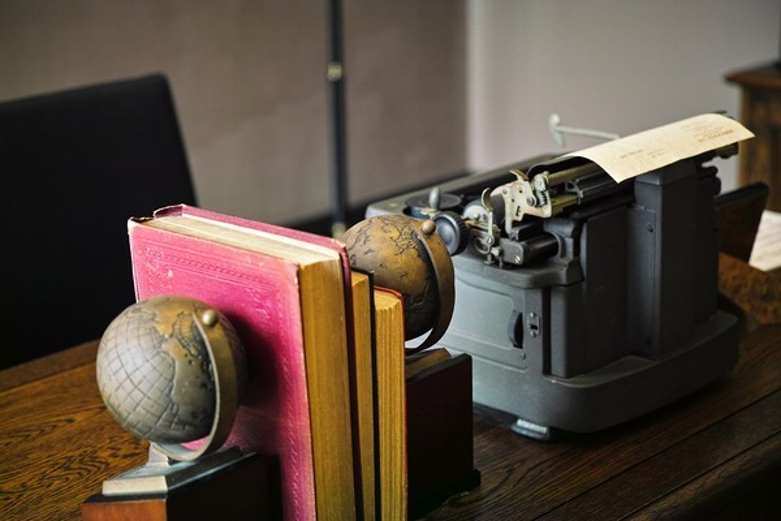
Test: the small globe at x=163, y=369 width greater than 52 millimetres? Return a boolean.
True
How long is the globe on wooden stand at x=427, y=321 at its longest point?
Roughly 188 millimetres
What is the depth value of the globe on wooden stand at x=427, y=321?
Roughly 1196 millimetres
